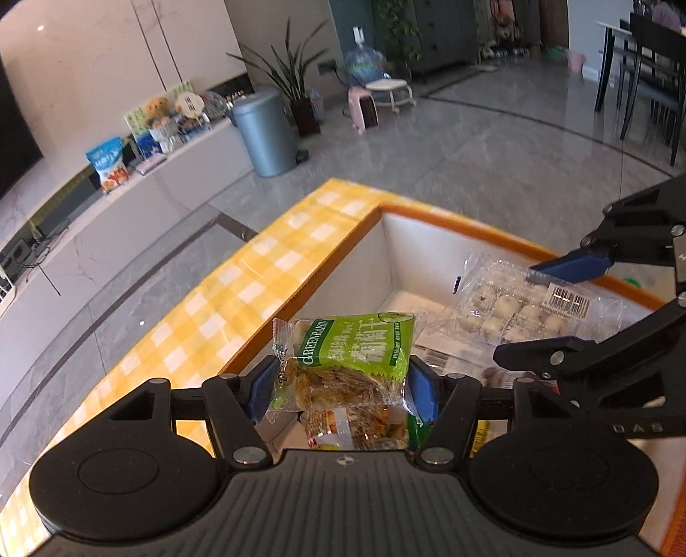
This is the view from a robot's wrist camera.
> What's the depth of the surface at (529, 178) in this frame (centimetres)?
106.1 centimetres
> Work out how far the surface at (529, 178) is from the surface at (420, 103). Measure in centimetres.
104.2 centimetres
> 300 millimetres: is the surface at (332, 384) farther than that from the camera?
no
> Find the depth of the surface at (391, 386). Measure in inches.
5.0 inches
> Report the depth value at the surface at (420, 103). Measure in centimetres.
175.2 centimetres
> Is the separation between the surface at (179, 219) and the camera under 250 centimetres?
yes
